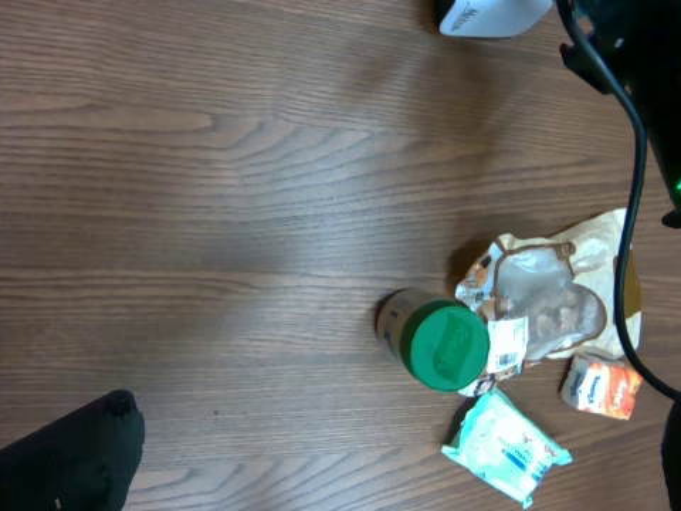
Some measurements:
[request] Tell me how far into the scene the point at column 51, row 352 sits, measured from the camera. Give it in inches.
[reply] That's 14.0in.
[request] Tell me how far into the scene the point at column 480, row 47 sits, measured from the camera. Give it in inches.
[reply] That's 16.1in.
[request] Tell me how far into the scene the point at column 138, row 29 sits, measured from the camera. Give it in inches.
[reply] That's 13.8in.
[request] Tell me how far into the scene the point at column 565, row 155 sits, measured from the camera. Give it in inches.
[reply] That's 17.3in.
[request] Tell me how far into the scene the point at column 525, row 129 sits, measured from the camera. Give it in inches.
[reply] That's 16.8in.
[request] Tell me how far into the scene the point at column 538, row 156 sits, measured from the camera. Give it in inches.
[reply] That's 17.0in.
